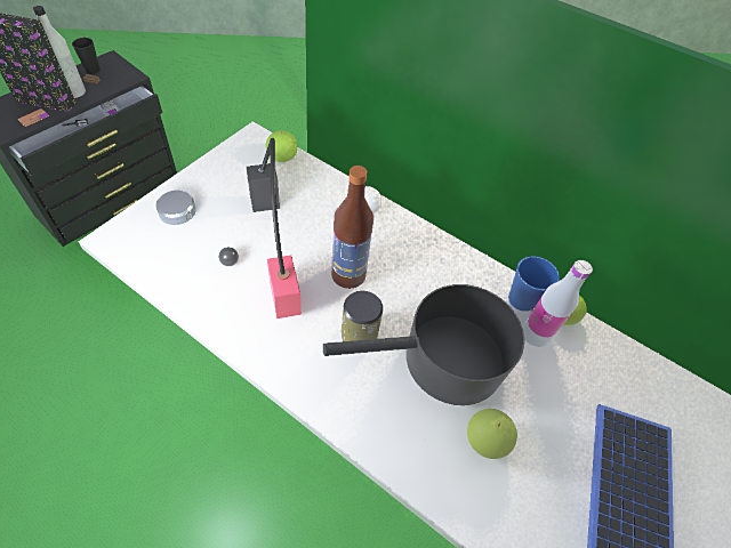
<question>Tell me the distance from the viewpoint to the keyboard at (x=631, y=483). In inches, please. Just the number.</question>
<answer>35.3</answer>
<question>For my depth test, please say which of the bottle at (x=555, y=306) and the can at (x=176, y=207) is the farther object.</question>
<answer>can</answer>
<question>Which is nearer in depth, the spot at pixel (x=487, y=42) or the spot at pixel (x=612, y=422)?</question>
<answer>spot at pixel (x=612, y=422)</answer>
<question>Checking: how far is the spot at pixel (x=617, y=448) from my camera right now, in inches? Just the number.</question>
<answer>36.7</answer>
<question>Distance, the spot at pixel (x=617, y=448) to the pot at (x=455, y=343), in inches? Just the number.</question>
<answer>13.2</answer>
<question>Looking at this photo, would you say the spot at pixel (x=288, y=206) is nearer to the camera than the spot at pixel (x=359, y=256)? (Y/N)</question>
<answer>N</answer>
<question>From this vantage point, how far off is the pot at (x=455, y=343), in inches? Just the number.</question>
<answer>41.1</answer>
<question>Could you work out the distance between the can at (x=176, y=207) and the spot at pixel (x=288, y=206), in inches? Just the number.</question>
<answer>10.1</answer>
